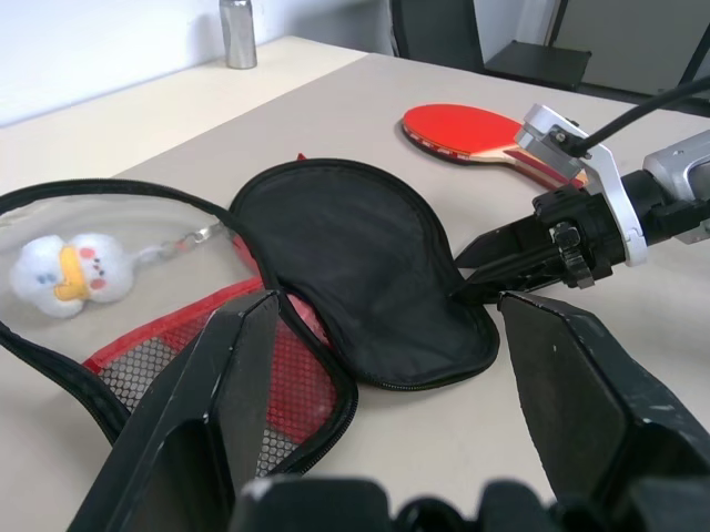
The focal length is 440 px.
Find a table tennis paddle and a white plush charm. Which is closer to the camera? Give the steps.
Table tennis paddle: at (459, 133), depth ≈ 50.9 cm
White plush charm: at (58, 274), depth ≈ 26.9 cm
Comparison: 26.9 < 50.9
Answer: white plush charm
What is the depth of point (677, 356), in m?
0.28
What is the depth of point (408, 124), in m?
0.52
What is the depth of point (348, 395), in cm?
24.4
